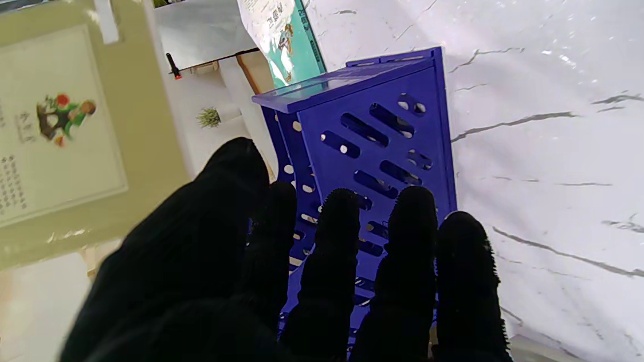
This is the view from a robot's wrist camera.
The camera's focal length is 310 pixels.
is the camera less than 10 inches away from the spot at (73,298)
no
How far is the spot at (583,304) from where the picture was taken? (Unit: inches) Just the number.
8.0
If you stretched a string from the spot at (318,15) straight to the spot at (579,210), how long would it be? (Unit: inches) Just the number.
14.5
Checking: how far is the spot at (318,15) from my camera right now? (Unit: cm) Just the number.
42.0
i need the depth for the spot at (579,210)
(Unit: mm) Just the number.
184
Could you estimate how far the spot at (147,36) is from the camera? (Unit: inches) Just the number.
7.6
